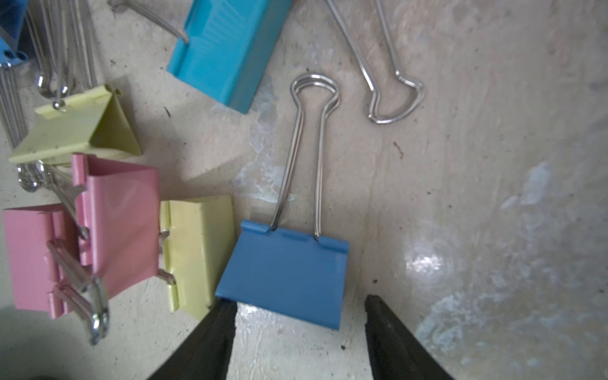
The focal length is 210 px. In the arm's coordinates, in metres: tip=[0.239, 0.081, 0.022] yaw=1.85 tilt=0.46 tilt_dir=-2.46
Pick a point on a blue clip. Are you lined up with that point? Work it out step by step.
Blue clip: at (286, 269)
Where the gripper would land: (306, 295)
Error right in the image ≈ -0.006 m
Error up in the image ≈ 0.018 m
Image right, in the arm's axes = (cos(yaw), sin(yaw)) = (cos(1.85), sin(1.85)) = (-0.276, 0.961)
Image up, in the arm's axes = (-sin(yaw), cos(yaw)) = (-0.961, -0.276)
Move = error right · image right + error up · image up = -0.006 · (-0.276, 0.961) + 0.018 · (-0.961, -0.276) = (-0.016, -0.011) m
Target = tip + move = (0.239, 0.081) + (-0.016, -0.011) = (0.223, 0.070) m
Distance to move = √((-0.016)² + (-0.011)²) = 0.019 m
Lined up (within 0.02 m)? 0.019 < 0.02, so yes
